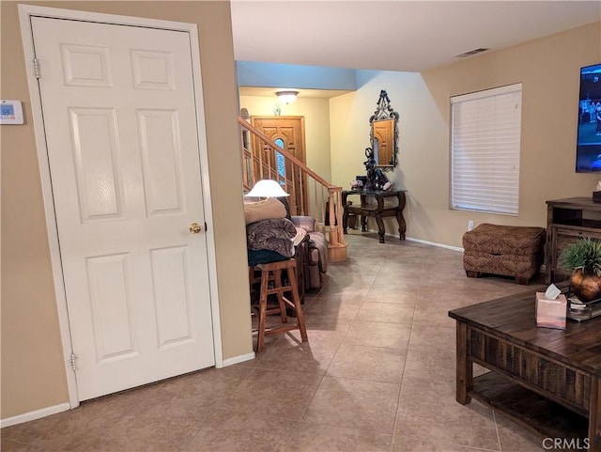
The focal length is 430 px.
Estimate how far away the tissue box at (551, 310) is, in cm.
186.4
